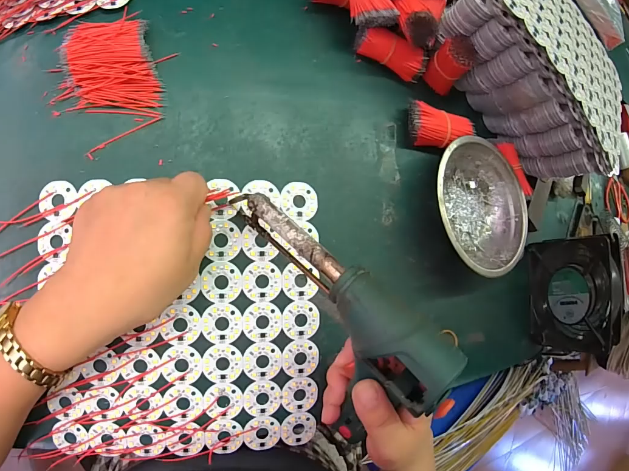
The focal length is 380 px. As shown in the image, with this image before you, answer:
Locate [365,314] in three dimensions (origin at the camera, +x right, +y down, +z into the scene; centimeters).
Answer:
(2.8, 4.2, 19.8)

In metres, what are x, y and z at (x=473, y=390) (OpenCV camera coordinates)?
(0.516, 0.459, 1.017)

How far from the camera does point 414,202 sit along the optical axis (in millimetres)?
339

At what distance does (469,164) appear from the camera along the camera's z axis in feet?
1.177

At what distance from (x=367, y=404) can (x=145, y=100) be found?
26.4cm

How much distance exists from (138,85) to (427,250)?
0.936ft

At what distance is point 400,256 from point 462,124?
0.143 metres

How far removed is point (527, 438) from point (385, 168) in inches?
77.90

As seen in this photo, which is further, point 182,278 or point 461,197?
point 461,197

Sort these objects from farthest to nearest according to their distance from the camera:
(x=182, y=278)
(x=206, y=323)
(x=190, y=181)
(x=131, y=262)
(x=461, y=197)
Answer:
(x=461, y=197)
(x=206, y=323)
(x=190, y=181)
(x=182, y=278)
(x=131, y=262)

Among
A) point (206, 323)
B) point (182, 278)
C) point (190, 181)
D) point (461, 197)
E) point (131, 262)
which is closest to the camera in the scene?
point (131, 262)

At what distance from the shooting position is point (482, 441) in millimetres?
945

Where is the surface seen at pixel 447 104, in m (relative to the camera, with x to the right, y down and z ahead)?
(0.156, -0.146, 0.387)

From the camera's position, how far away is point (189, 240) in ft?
0.672

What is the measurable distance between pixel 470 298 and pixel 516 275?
0.087 m

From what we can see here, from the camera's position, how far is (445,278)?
1.143 ft

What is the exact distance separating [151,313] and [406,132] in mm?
277

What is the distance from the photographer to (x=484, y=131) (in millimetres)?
400

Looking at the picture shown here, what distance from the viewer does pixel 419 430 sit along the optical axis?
0.220m

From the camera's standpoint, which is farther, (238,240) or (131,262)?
(238,240)

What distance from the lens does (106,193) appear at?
0.195 metres

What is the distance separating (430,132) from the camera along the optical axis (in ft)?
1.075
